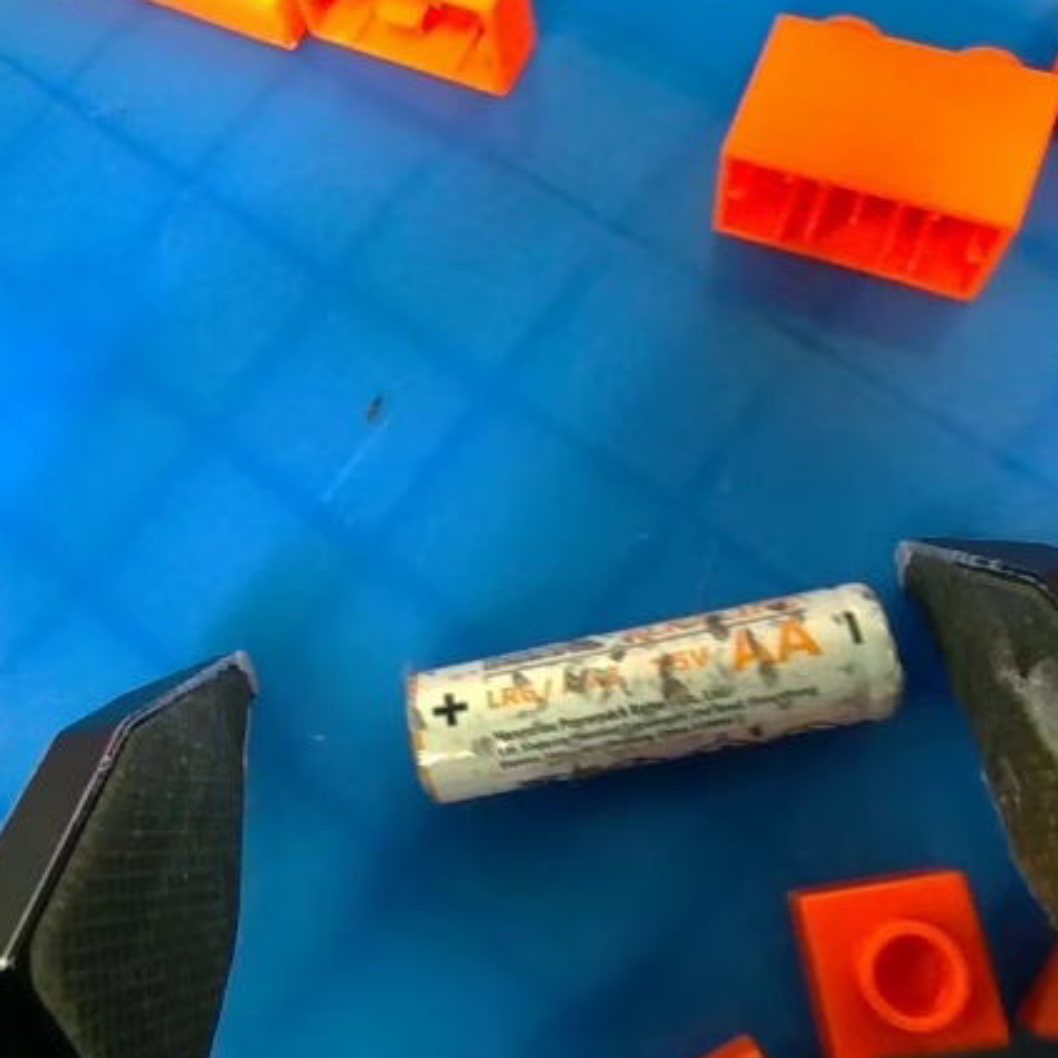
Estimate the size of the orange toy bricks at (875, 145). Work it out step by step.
Physical span ≈ 3.1 cm
Edges: (742, 107), (1031, 190)
Apparent span = √((1031 - 742)² + (190 - 107)²) = 301 px
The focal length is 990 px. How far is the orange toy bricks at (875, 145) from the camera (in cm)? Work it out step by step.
Distance from the camera = focal length × physical span / apparent span = 990 × 3.1 / 301 = 10.2 cm
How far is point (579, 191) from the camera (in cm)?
12.9
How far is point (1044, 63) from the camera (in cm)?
12.4
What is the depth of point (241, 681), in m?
0.105
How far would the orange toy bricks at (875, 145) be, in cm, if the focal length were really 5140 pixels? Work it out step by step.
Distance from the camera = focal length × physical span / apparent span = 5140 × 3.1 / 301 = 52.9 cm
